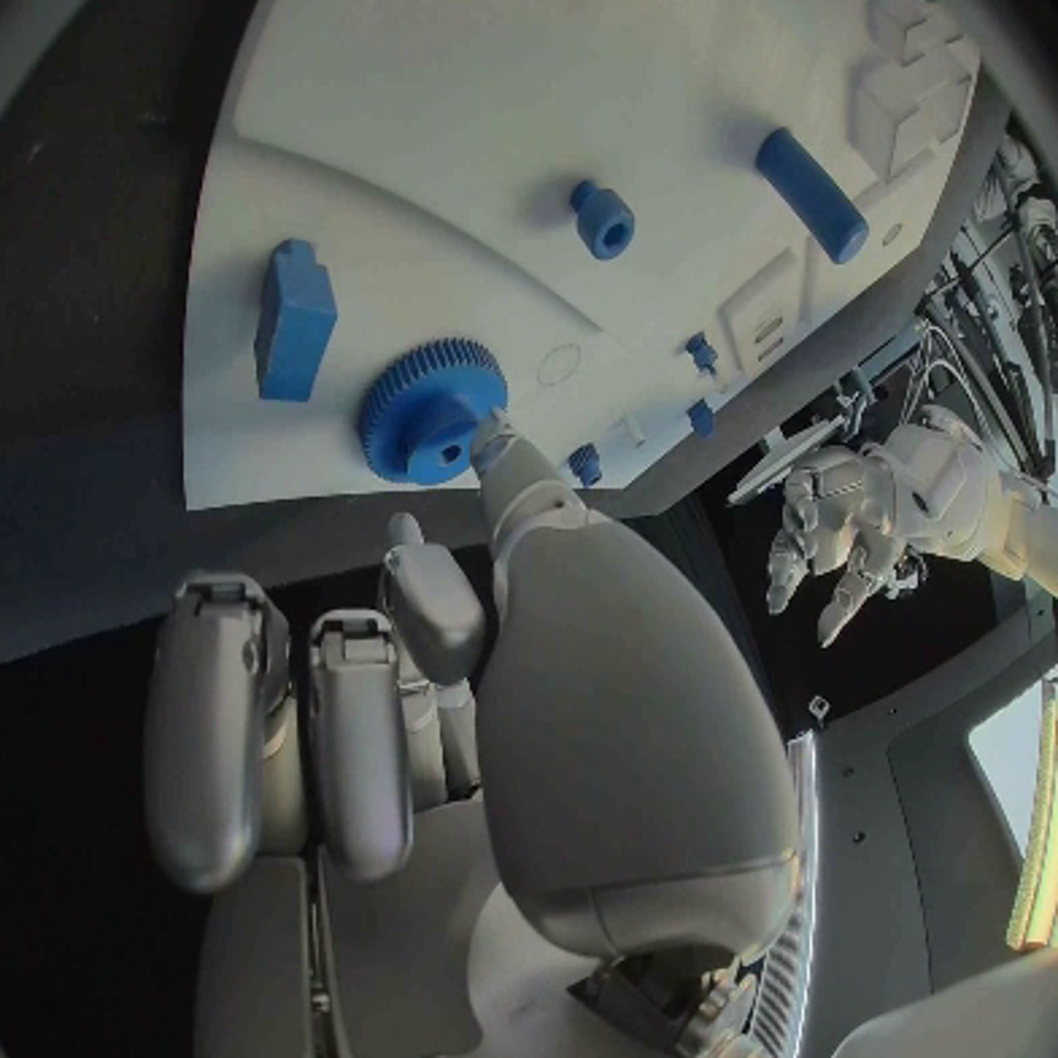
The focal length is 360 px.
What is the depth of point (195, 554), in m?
0.134
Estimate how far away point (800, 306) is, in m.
0.172
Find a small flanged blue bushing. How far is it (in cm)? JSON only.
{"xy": [605, 222], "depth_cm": 6.5}
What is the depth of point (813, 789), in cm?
159.7
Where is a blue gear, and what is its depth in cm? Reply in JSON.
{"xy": [419, 416], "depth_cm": 12.0}
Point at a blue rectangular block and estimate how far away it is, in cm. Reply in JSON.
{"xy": [298, 314], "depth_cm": 5.5}
